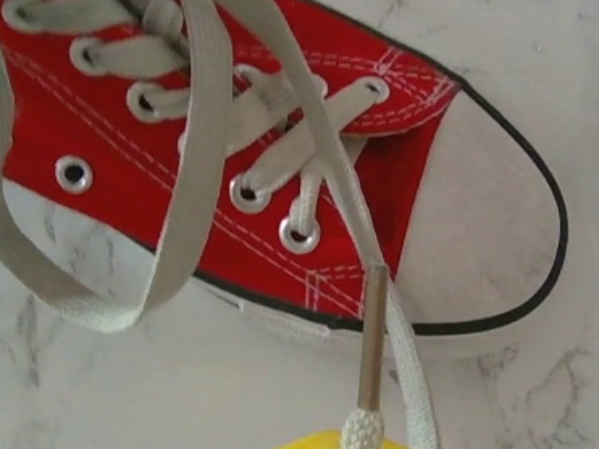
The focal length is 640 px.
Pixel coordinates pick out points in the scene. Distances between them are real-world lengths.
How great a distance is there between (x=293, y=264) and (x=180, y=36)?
5.8 centimetres

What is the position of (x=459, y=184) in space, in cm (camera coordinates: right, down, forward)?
(4.1, -1.0, 15.9)

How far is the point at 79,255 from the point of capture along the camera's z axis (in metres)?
0.184

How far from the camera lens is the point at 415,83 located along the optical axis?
0.170 metres

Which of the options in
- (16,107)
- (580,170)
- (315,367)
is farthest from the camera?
(580,170)

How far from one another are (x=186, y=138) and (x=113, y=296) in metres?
0.065

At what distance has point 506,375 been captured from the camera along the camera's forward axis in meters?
0.199

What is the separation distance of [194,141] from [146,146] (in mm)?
17

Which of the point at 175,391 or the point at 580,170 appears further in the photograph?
the point at 580,170

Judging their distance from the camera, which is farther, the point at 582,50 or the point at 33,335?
the point at 582,50

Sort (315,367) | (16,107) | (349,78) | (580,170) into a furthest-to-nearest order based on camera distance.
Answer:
(580,170), (315,367), (349,78), (16,107)

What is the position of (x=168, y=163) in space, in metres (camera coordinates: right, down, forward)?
(-0.030, -0.014, 0.151)

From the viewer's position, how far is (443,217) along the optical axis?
0.156 metres

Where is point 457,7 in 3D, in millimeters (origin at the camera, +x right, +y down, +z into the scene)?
(55, -75, 216)

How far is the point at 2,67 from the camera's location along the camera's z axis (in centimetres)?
11.9

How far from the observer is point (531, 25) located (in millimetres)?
220

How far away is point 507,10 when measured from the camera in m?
0.219

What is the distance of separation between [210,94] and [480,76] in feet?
0.366

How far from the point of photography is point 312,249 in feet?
0.507

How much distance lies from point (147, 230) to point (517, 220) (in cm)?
9.2

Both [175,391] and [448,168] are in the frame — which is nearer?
[448,168]

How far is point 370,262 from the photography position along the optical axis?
15.0 cm

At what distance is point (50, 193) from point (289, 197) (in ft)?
0.185
